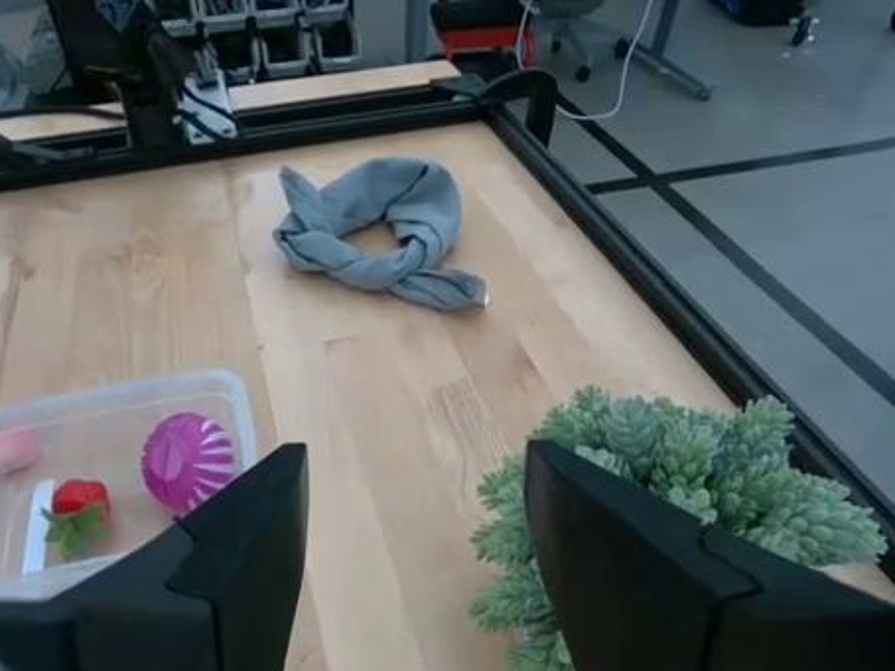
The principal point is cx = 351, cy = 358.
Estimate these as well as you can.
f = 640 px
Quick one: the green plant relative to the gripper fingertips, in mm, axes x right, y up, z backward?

(119, -17, -124)

